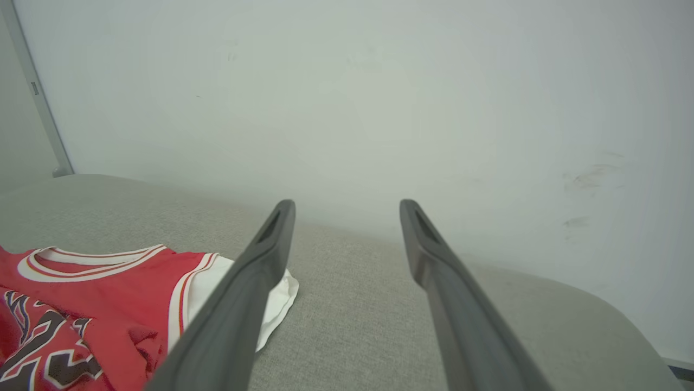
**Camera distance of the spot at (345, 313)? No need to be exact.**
around 12 inches

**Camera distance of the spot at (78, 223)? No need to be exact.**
around 16 inches

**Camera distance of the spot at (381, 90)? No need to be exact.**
around 20 inches

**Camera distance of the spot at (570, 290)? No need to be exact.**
around 15 inches

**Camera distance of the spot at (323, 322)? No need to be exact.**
around 11 inches

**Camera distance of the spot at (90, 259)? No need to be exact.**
around 13 inches

